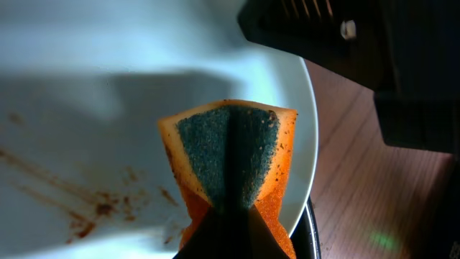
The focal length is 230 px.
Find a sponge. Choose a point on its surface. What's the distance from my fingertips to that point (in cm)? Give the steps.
Where the fingertips would meet: at (229, 212), depth ≈ 9.5 cm
Sponge: at (227, 139), depth ≈ 7.9 cm
Forward = object depth - fingertip depth = 7.9 - 9.5 = -1.6 cm
Right of the fingertips ≈ -0.1 cm
Down from the fingertips ≈ -3.1 cm
Straight-line distance = √(forward² + right² + down²) = √((-1.6)² + (-0.1)² + (-3.1)²) = 3.5 cm
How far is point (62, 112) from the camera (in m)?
0.111
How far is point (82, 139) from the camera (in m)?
0.114
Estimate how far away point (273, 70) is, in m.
0.136
